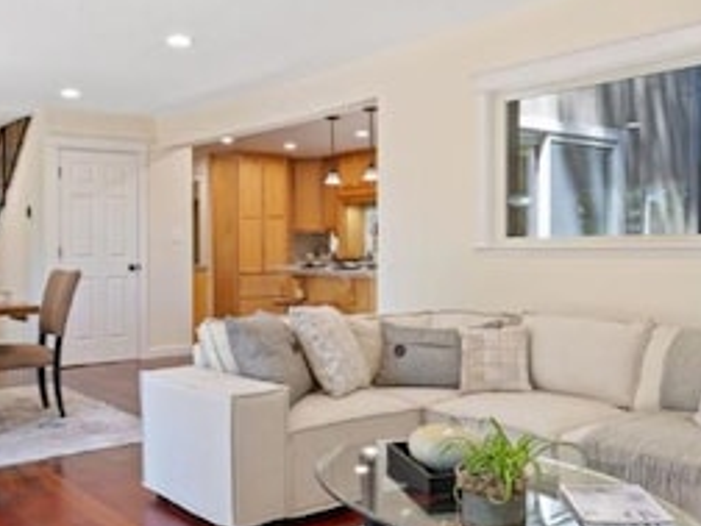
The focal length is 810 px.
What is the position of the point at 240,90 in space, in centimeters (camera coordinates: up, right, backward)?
(144, -91, -676)

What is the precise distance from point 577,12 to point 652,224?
1.17 m

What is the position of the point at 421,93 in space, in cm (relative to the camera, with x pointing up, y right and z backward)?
(107, 45, -506)

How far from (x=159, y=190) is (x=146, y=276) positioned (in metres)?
0.89

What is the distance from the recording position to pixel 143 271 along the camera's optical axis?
815cm

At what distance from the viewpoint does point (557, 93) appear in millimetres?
4413

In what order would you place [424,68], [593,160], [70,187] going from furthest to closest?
1. [70,187]
2. [424,68]
3. [593,160]

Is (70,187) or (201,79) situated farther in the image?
(70,187)

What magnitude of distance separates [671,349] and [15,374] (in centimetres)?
567

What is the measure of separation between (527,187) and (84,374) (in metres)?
4.53

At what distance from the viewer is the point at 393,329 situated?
4092 mm

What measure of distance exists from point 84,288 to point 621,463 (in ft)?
20.1

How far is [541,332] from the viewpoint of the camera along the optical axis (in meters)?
3.96

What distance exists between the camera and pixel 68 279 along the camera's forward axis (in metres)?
5.60

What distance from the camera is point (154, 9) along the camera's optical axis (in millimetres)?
4522

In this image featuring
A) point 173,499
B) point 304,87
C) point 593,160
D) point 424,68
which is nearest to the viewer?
point 173,499

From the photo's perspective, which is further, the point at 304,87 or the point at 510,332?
the point at 304,87

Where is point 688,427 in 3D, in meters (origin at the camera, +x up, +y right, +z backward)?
(-0.61, 1.27, -3.01)

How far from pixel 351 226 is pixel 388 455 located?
8.49 meters

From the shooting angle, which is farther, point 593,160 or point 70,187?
point 70,187

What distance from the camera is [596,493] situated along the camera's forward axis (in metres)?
2.23

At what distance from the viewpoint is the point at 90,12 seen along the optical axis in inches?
180

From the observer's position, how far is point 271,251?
1074 centimetres
